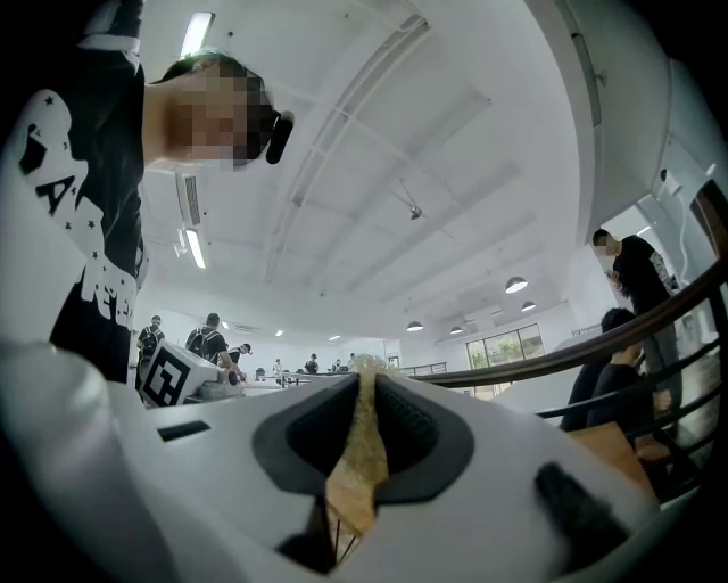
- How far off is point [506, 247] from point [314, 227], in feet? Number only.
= 14.6
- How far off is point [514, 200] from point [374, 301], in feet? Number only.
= 15.2
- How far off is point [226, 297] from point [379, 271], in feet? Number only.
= 13.1
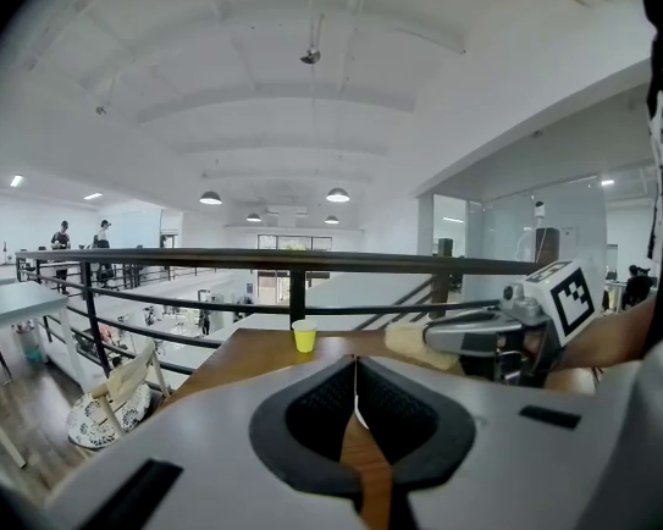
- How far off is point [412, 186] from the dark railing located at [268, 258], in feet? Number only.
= 10.2
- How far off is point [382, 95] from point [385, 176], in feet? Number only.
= 6.5
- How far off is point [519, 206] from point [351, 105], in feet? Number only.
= 11.7
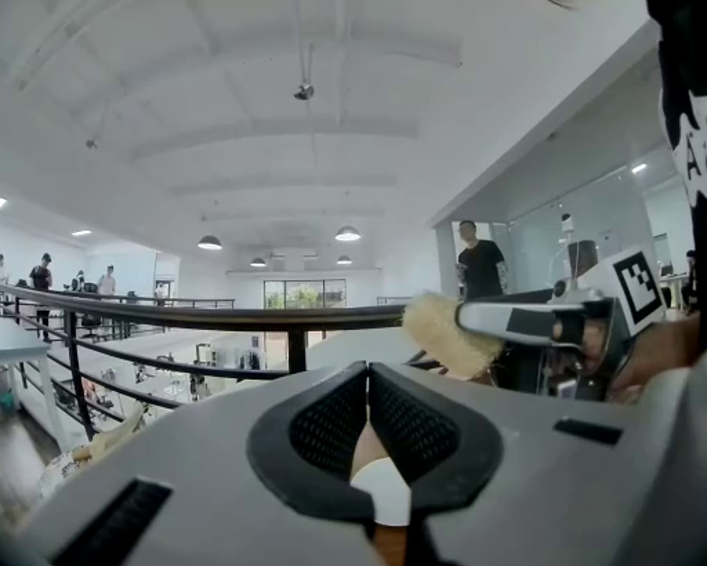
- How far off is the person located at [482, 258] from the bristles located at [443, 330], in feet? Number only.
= 7.3
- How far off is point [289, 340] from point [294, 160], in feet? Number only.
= 12.4
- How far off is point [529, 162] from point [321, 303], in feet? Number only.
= 19.8
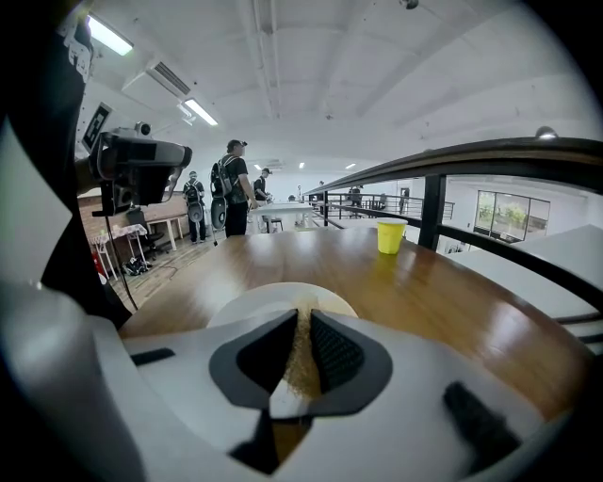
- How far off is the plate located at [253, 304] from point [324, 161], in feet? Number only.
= 15.3
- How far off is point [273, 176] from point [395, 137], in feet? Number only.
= 13.5
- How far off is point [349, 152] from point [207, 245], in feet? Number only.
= 14.9
